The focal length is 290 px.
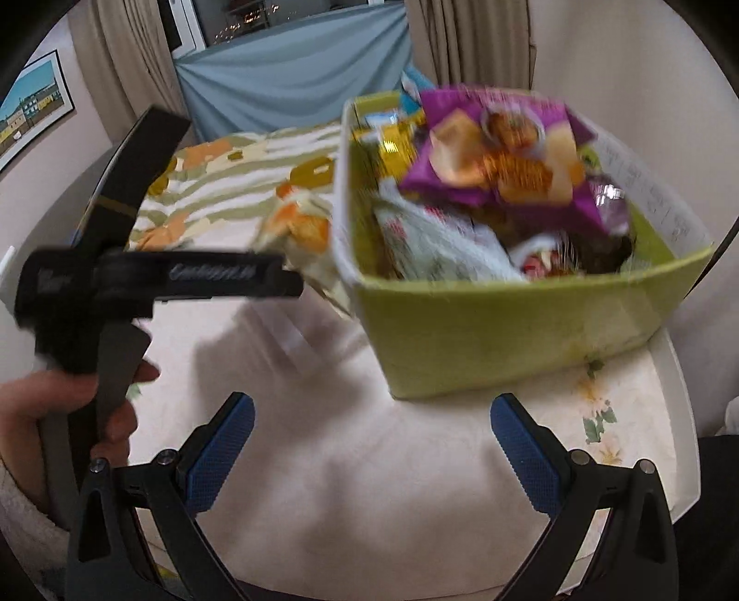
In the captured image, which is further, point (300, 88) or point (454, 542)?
point (300, 88)

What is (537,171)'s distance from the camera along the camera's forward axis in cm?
11.9

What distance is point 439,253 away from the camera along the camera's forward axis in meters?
0.14

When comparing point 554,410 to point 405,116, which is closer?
point 554,410

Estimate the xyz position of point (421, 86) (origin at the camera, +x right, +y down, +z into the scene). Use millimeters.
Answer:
(44, -202, 185)

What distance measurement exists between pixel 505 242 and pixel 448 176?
0.06 m

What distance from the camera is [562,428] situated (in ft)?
0.52

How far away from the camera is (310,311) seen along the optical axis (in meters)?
0.22

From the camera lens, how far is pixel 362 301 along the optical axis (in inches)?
4.11

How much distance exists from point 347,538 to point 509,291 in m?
0.18

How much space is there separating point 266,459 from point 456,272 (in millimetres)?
182

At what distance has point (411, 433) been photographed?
0.18m

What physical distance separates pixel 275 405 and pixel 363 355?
3.18 inches

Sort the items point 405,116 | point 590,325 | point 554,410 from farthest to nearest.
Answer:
1. point 405,116
2. point 554,410
3. point 590,325

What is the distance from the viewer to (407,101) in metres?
0.20

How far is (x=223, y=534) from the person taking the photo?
147 millimetres

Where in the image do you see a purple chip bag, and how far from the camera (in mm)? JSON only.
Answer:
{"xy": [499, 153], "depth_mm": 127}

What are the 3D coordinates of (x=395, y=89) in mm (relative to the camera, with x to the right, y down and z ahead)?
(122, -1152, 1103)
